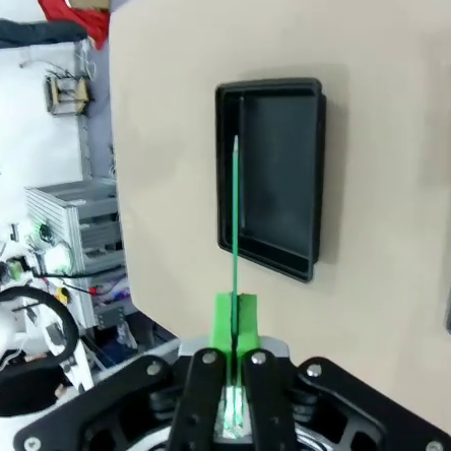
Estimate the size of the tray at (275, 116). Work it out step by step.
True size ≈ 18.9 cm
Opposite edges: (270, 80), (270, 267)
Size in pixels = 267 - 80 = 187 px
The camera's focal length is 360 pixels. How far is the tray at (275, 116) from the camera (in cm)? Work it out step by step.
Distance from the camera = focal length · true size / size in pixels = 360 · 18.9 / 187 = 36.4 cm
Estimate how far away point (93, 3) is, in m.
2.249
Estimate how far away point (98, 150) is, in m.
2.905
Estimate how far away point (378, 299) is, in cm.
31.7
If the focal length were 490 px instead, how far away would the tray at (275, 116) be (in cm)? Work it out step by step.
Distance from the camera = focal length · true size / size in pixels = 490 · 18.9 / 187 = 49.5 cm
